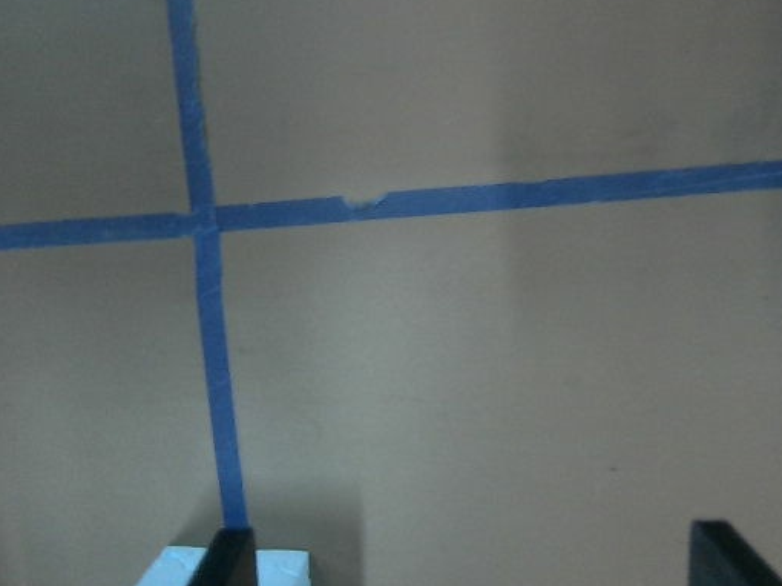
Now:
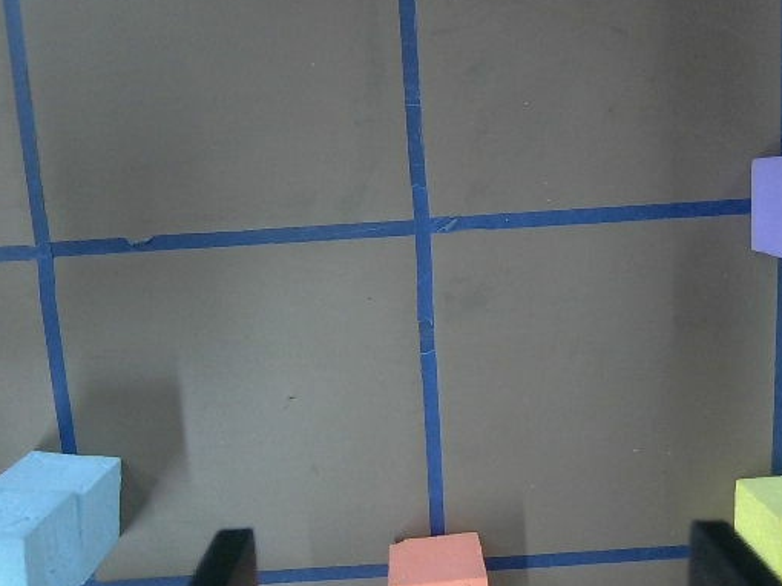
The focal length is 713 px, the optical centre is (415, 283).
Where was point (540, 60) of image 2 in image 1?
out of view
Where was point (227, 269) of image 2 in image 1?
[514, 249]
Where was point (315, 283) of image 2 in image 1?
[668, 271]
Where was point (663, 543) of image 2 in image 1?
out of view
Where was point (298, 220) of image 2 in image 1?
[645, 159]
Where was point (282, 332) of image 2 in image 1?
[605, 357]
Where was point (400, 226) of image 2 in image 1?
out of view
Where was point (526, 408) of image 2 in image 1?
out of view
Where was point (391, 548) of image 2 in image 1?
out of view
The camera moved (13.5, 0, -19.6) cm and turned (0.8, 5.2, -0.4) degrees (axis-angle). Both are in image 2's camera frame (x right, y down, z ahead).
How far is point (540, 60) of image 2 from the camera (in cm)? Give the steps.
Match in image 1: out of view, so can't triangulate
Estimated depth ≈ 44.6 cm
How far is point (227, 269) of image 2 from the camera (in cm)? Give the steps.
Match in image 1: (514, 249)
Lens distortion: small
With the camera's turn undone = (514, 249) rotated by (-0.8, -5.2, 0.4) degrees = (449, 260)
Disparity in x = 449 − 227 = 222 px
Pixels from centre = 449 − 415 = 34 px
Depth = (focal length × move right − pixels from centre × move ahead) / disparity = (713 × 13.5 − 34 × (-19.6)) / 222 = (9625.5 − (-666.4)) / 222 = 10291.9 / 222 = 46.4 cm
